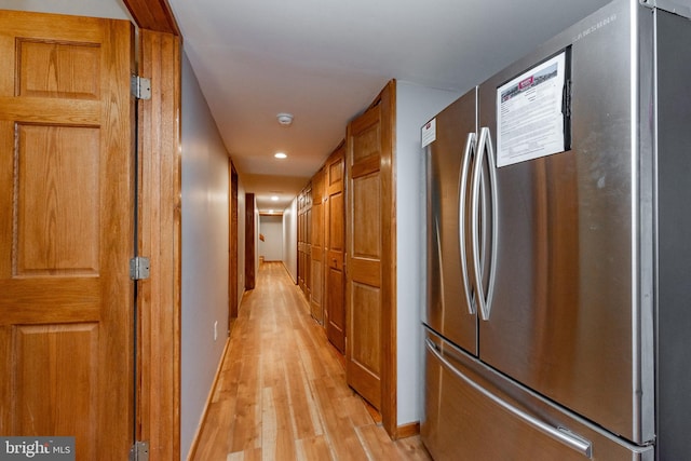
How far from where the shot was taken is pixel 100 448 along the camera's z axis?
1.18 metres

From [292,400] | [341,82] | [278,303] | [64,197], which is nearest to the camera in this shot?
[64,197]

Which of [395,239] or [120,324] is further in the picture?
[395,239]

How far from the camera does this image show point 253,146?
302 centimetres

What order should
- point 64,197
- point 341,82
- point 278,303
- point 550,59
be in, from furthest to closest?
point 278,303
point 341,82
point 64,197
point 550,59

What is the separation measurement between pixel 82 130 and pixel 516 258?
175 centimetres

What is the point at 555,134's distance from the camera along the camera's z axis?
85 centimetres

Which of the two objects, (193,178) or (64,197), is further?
(193,178)

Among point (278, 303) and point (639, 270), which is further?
point (278, 303)

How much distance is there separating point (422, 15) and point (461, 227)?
0.91 meters

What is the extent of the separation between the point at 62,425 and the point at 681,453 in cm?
206

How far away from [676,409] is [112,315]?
6.13 feet

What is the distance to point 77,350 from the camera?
3.82 feet

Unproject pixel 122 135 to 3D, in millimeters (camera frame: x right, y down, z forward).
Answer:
(-932, -397, 1192)

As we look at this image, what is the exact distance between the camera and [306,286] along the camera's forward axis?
5230 mm

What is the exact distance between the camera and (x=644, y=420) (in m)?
0.70

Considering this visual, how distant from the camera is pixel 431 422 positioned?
4.85 feet

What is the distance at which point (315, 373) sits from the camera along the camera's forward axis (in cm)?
250

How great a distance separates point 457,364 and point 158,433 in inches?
53.5

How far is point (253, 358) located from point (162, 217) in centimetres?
197

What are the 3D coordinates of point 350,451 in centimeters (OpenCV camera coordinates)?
(3, 124, 160)

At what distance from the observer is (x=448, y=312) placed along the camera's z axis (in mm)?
1341

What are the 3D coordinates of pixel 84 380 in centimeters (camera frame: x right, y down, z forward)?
(-107, 62, 117)
